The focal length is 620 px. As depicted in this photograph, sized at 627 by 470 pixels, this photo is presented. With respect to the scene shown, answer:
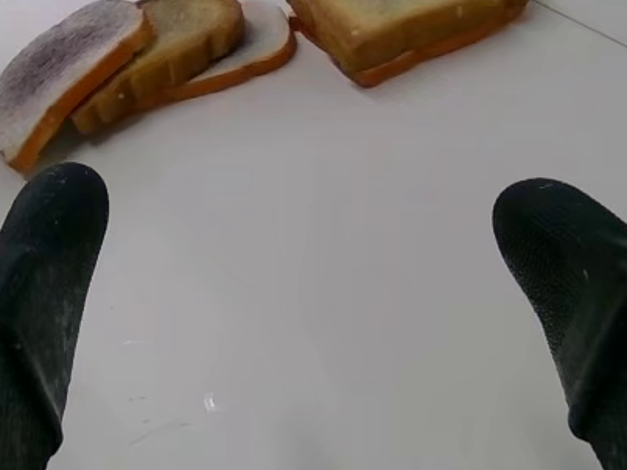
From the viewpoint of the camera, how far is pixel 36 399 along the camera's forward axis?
71mm

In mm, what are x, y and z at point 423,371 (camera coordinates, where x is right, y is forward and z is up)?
(36, 216, -46)

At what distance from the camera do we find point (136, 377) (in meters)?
0.23

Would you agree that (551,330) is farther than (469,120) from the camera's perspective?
No

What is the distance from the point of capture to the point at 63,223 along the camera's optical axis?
8.3 cm

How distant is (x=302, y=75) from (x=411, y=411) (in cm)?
22.3

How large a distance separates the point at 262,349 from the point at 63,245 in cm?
15.9

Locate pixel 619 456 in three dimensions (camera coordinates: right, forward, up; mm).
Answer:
(37, 81, -27)

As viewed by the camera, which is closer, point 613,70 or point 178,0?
point 613,70

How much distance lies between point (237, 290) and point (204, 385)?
0.146 feet

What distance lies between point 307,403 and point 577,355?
140 millimetres

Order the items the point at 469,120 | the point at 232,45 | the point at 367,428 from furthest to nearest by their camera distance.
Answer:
the point at 232,45, the point at 469,120, the point at 367,428

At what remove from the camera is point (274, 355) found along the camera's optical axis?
0.757 ft

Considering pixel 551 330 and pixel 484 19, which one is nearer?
pixel 551 330

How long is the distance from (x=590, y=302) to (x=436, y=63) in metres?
0.29

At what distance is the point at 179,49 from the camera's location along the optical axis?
13.99 inches

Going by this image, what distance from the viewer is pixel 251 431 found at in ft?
0.69

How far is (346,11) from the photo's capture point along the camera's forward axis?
34.9 cm

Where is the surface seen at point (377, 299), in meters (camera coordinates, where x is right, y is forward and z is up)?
(0.024, 0.242, -0.024)

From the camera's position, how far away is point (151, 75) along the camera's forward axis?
13.83 inches

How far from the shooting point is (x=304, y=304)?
24.6 centimetres

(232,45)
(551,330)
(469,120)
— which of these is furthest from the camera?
(232,45)
